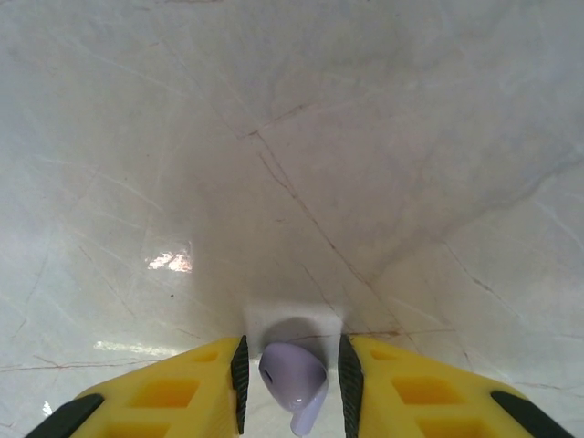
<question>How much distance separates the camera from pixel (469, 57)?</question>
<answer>That's 6.1 centimeters.</answer>
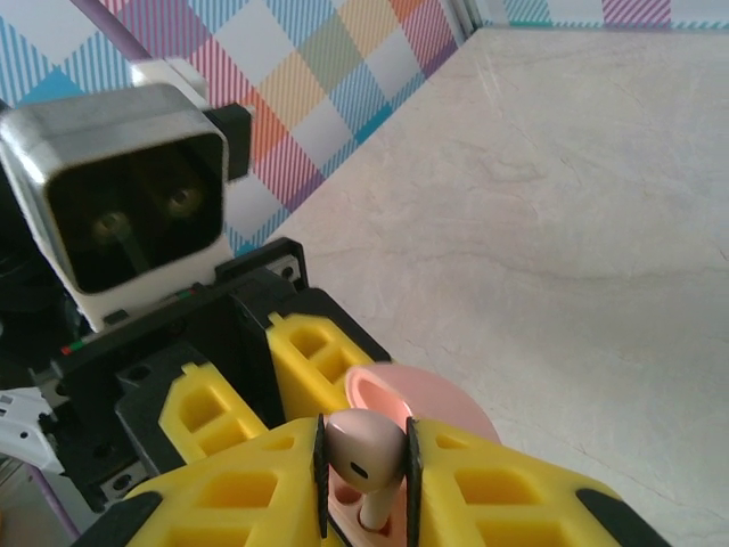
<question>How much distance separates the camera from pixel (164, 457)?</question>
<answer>That's 10.6 centimeters.</answer>
